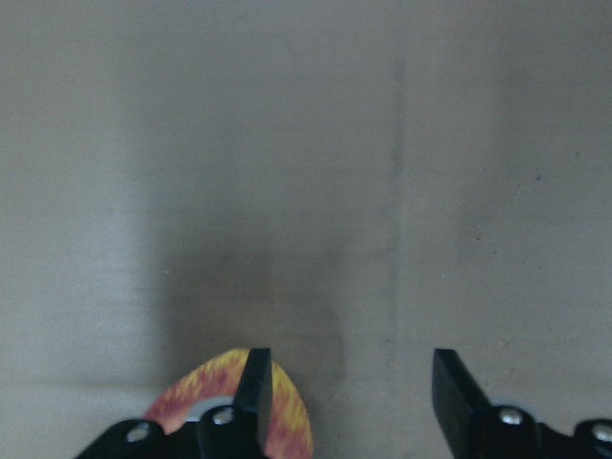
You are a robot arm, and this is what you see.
### Along the viewing direction, how far away is the spot at (103, 89) in mm?
200

### Estimate depth: the spot at (47, 53). (Unit: mm)
199

### please estimate depth for the spot at (78, 324)
(Unit: mm)
214

